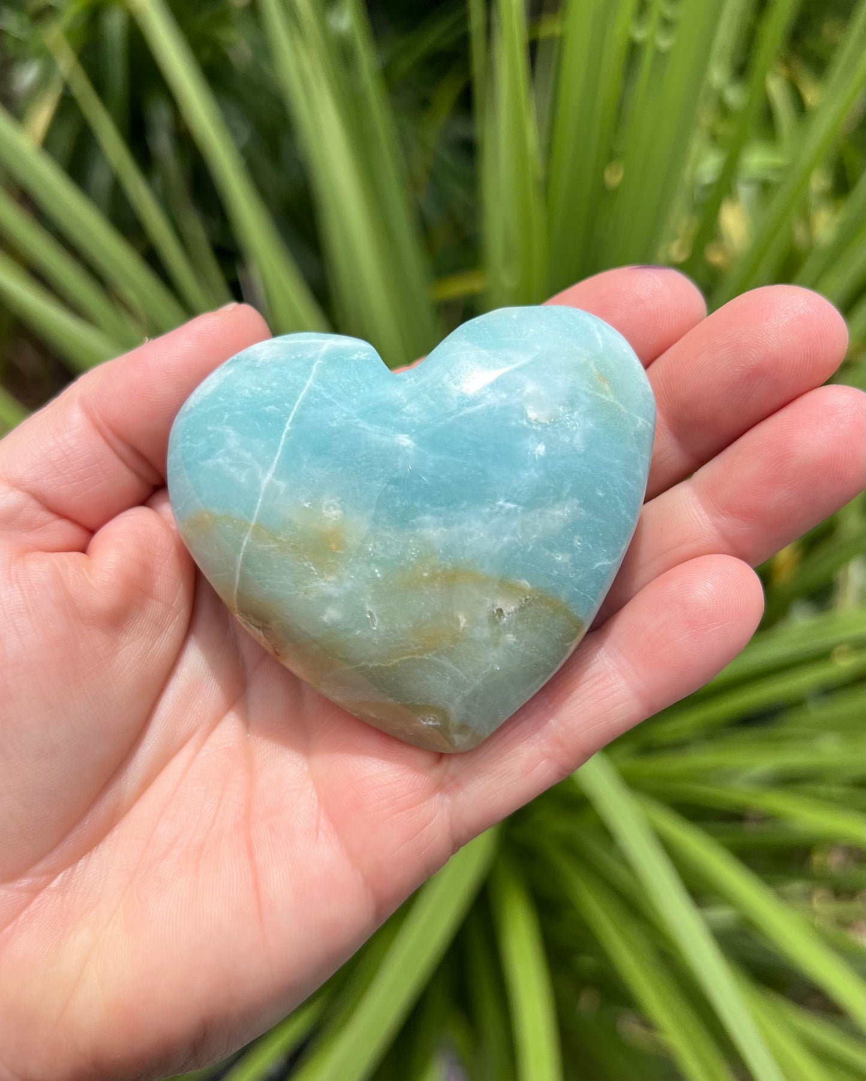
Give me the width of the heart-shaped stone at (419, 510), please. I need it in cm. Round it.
7 centimeters
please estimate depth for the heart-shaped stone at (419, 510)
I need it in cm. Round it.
Around 17 centimeters.
